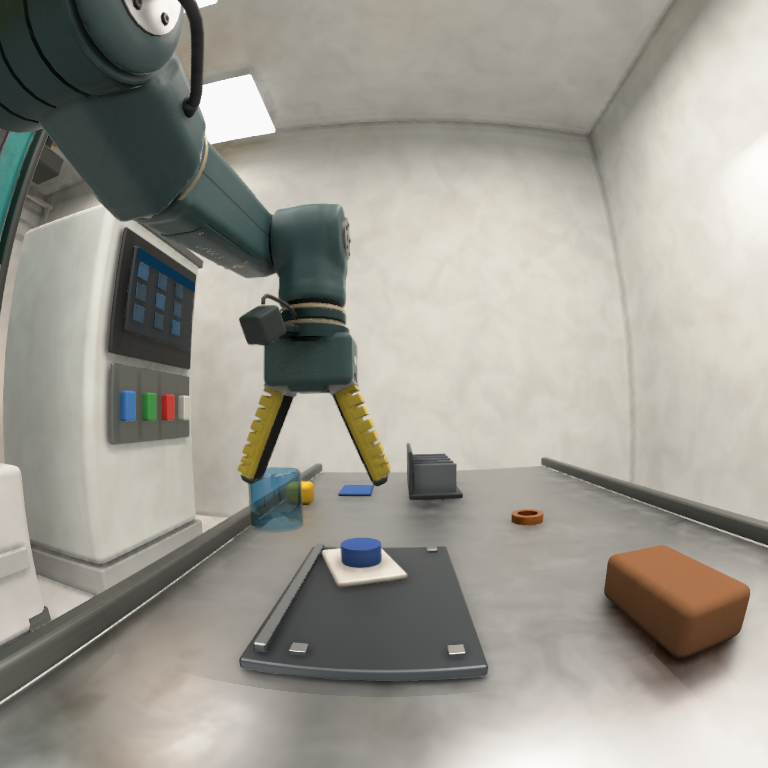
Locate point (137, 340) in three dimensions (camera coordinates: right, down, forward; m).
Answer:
(-1.468, -0.259, 2.052)

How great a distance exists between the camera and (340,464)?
353.0 centimetres

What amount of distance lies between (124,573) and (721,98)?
4.944 metres

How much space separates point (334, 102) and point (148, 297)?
9.490 feet

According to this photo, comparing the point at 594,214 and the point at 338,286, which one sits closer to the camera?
the point at 338,286

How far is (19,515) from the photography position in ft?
3.837

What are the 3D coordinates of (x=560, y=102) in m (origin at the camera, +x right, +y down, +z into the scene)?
(1.873, -2.988, 3.199)

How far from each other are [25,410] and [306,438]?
237.6cm

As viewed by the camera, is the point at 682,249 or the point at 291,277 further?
the point at 682,249

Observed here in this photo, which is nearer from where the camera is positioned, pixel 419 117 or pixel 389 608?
pixel 389 608

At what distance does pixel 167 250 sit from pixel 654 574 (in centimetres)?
297.8

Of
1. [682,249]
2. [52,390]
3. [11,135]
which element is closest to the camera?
[11,135]

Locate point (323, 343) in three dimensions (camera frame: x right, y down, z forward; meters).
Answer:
(-0.052, -0.035, 0.337)

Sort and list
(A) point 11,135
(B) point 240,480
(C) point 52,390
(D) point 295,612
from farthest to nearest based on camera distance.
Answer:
(B) point 240,480, (C) point 52,390, (A) point 11,135, (D) point 295,612

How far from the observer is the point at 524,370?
3523 mm

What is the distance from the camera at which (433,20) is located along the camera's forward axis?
231.9 cm

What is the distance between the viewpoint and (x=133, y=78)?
0.103m

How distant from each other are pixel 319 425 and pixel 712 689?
3524 millimetres

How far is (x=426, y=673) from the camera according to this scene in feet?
0.691

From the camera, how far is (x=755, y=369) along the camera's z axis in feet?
5.884

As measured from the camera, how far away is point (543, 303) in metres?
3.558

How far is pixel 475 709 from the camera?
177 millimetres

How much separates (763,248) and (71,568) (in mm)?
4567
